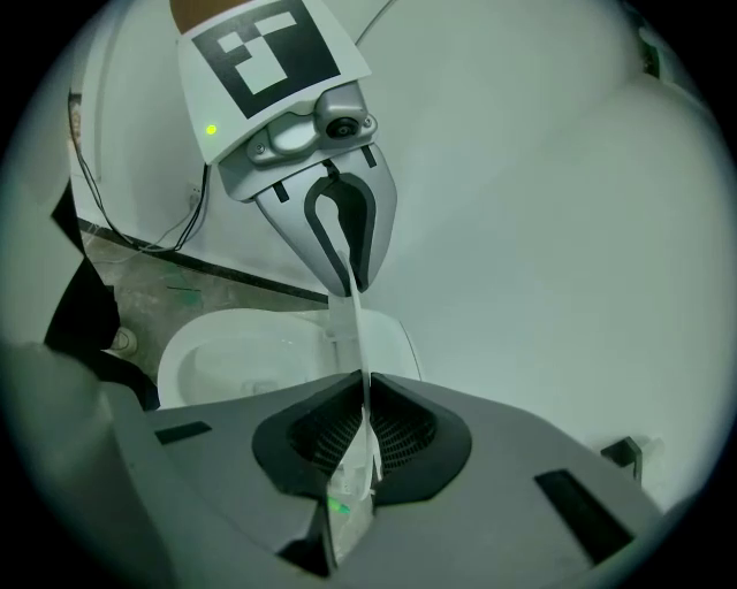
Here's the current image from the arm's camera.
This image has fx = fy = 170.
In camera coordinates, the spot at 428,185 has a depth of 0.56 m.
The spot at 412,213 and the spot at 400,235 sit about 0.12 m from each other.
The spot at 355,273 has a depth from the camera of 0.14 m.
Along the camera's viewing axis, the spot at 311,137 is 0.07 m out.
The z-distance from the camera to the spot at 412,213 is 0.66 m.
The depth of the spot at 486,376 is 0.48 m.
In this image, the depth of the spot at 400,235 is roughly 0.75 m.
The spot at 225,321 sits 0.34 m from the camera.
